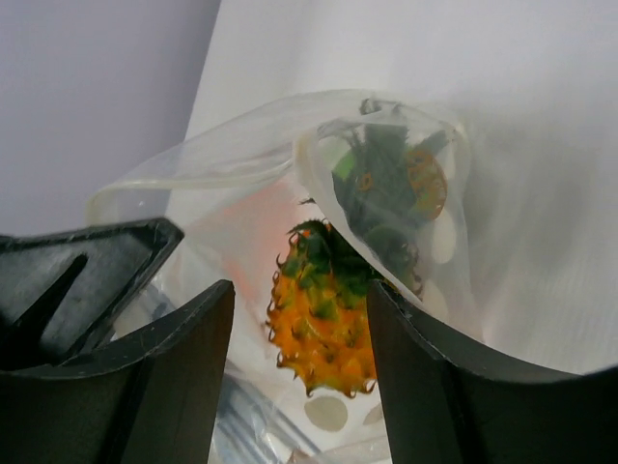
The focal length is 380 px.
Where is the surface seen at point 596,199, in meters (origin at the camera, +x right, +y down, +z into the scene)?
(0.184, -0.023, 0.240)

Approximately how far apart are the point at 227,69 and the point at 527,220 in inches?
20.39

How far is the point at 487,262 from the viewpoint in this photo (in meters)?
0.282

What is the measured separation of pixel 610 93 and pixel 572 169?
5.2 centimetres

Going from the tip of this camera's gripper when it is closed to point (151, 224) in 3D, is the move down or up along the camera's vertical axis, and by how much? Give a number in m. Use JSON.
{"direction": "up", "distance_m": 0.024}

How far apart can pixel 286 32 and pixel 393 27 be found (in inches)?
7.35

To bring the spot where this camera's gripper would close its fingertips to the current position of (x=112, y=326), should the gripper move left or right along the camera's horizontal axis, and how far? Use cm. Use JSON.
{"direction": "left", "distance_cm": 7.5}

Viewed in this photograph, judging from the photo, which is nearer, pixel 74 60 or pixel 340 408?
pixel 340 408

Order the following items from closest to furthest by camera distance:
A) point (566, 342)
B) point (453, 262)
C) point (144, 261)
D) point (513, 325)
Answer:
point (144, 261)
point (566, 342)
point (513, 325)
point (453, 262)

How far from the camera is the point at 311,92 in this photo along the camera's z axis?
0.452 metres

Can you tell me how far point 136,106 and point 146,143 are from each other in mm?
67

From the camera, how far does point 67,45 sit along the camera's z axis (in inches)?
23.33

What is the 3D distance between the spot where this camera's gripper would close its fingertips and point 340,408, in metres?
0.255

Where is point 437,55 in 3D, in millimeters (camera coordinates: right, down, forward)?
(116, -162, 338)

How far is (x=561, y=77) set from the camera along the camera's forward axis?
10.40 inches

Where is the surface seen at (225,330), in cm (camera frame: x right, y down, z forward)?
(-3.0, 3.4, 13.6)

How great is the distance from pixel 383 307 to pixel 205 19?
0.771m

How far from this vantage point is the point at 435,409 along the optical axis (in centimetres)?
7.3

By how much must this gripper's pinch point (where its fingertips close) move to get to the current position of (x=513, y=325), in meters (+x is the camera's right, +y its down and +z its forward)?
(0.147, 0.043, 0.115)

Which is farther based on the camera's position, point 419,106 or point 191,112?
point 191,112

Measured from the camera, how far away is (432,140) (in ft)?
1.042

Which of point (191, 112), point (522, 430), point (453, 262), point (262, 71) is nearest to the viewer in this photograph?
point (522, 430)

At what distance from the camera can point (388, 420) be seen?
0.378ft

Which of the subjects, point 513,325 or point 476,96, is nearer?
point 513,325

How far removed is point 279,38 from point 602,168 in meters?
0.428

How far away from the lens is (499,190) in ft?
0.928

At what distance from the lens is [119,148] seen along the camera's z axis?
26.84 inches
